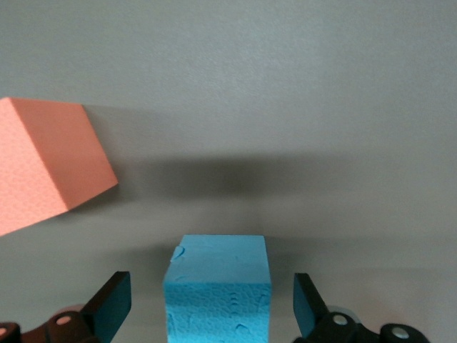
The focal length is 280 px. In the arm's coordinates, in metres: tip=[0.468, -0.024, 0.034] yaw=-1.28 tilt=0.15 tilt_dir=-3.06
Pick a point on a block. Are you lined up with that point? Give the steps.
Block: pixel (216, 282)
Spot straight below the gripper: (213, 279)
Offset right in the image ≈ 0.004 m
Offset up in the image ≈ 0.008 m
Image right, in the arm's axes = (cos(yaw), sin(yaw)) = (cos(-1.28), sin(-1.28)) = (0.287, -0.958)
Image up, in the arm's axes = (-sin(yaw), cos(yaw)) = (0.958, 0.287)
Move = offset right × image right + offset up × image up = 0.004 × (0.287, -0.958) + 0.008 × (0.958, 0.287) = (0.009, -0.002) m
New position = tip + move = (0.468, -0.024) + (0.009, -0.002) = (0.477, -0.026) m
Length of the move = √(0.009² + (-0.002)²) = 0.009 m
Lined up (within 0.02 m)? 0.009 < 0.02, so yes
